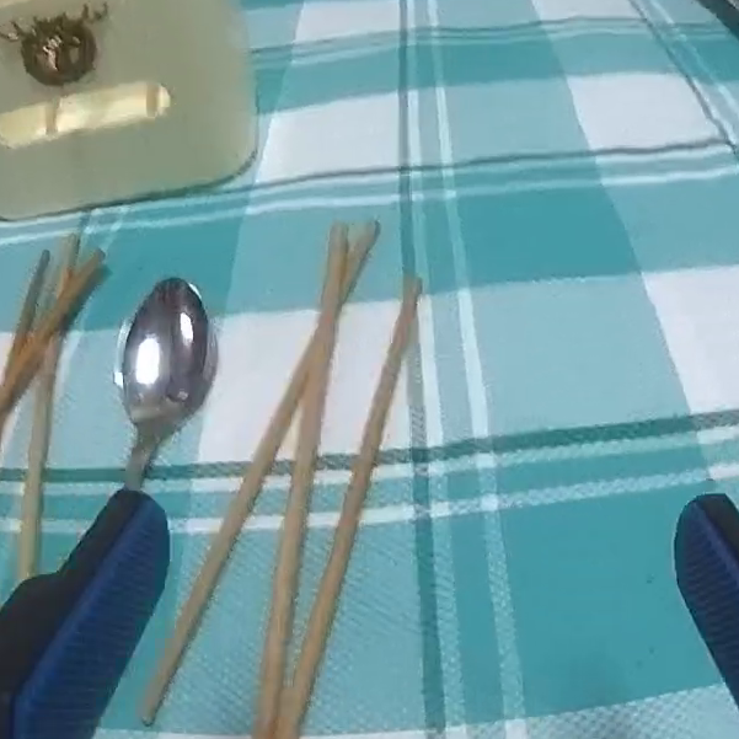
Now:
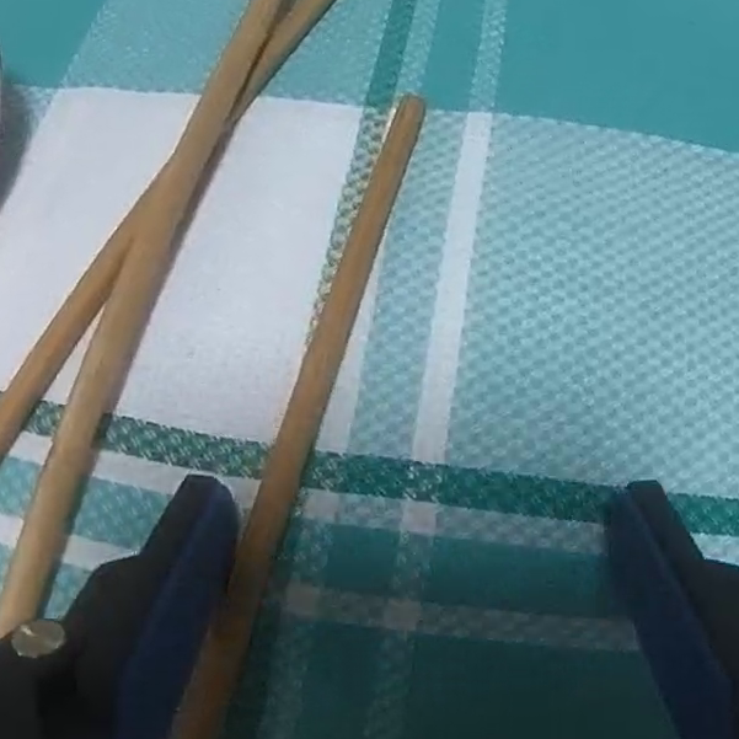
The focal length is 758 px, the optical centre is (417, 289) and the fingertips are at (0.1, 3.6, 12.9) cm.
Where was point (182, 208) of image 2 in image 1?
[326, 359]
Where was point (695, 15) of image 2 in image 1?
[564, 215]
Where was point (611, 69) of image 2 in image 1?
[524, 254]
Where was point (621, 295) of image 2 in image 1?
[553, 350]
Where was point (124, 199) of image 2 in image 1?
[293, 363]
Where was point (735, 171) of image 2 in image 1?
[599, 284]
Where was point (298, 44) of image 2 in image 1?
[358, 276]
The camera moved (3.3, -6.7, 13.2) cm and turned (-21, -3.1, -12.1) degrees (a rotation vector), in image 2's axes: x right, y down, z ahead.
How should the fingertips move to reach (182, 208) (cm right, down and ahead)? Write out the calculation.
Match in image 1: (326, 359)
Lens distortion: small
Corrected for the turn = (326, 359) rotated by (21, 3.1, 12.1) degrees = (382, 61)
Disparity in x = 382 - 182 = 200 px
Pixels from centre = 382 - 417 = -35 px
Depth = (focal length · move right - pixels from centre · move ahead) / disparity = (758 · 3.3 - (-35) · 13.2) / 200 = (2501.4 - (-462)) / 200 = 2963.4 / 200 = 14.8 cm
Right of the camera ≈ -4.8 cm
Down from the camera ≈ -1.6 cm
From the fingertips = (right, down, depth) - fingertips = (-4.8, -1.6, 14.8) - (0.1, 3.6, 12.9) = (-4.9, -5.2, 1.9) cm
Between the fingers? no
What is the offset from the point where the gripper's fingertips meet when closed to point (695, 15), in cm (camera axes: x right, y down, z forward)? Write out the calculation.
Match in image 1: (564, 215)
Lens distortion: too large to triangulate
Depth by eye ≈ 17.4 cm
Right of the camera ≈ 7.1 cm
Down from the camera ≈ -6.9 cm
From the fingertips = (right, down, depth) - fingertips = (7.1, -6.9, 17.4) - (0.1, 3.6, 12.9) = (7.0, -10.5, 4.5) cm
Between the fingers? no
